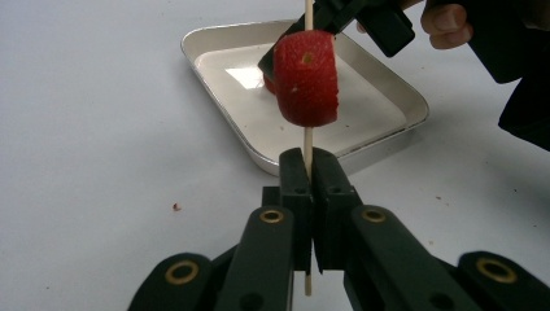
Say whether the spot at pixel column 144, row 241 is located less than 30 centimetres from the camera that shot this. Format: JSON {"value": true}
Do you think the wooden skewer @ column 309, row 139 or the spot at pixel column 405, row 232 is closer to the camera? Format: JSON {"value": "spot at pixel column 405, row 232"}
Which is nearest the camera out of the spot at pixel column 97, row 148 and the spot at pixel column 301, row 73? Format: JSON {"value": "spot at pixel column 301, row 73"}
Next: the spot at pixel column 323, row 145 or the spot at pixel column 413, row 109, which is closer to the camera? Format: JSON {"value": "spot at pixel column 323, row 145"}
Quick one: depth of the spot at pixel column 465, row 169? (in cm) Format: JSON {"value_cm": 19.9}
